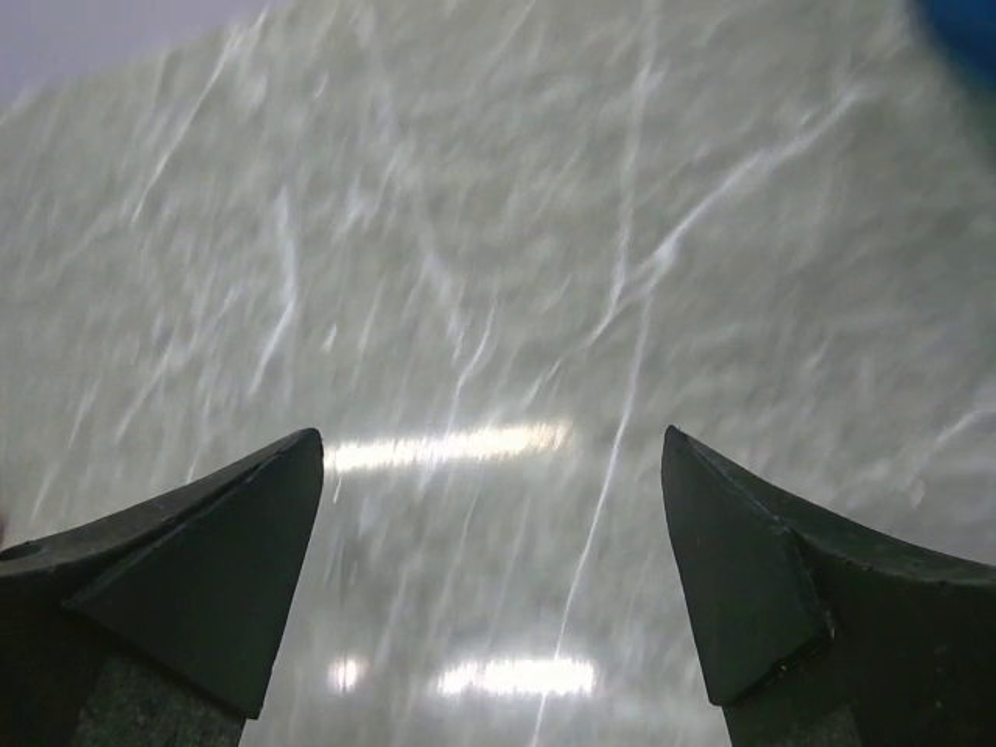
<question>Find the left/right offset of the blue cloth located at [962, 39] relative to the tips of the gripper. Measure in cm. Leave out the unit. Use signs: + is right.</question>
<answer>+19.6</answer>
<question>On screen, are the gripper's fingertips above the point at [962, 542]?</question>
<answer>yes</answer>
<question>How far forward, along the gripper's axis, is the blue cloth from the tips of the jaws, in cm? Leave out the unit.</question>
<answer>19.4</answer>
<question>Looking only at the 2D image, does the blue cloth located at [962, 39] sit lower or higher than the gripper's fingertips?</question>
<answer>higher</answer>
